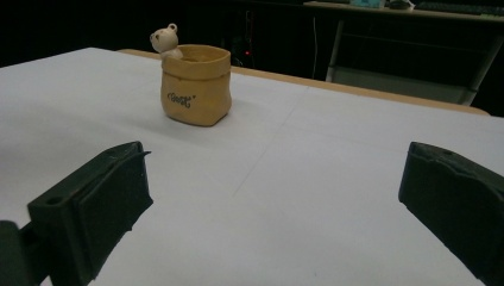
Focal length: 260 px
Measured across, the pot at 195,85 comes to 76 mm.
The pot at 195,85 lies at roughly 276 mm from the camera.
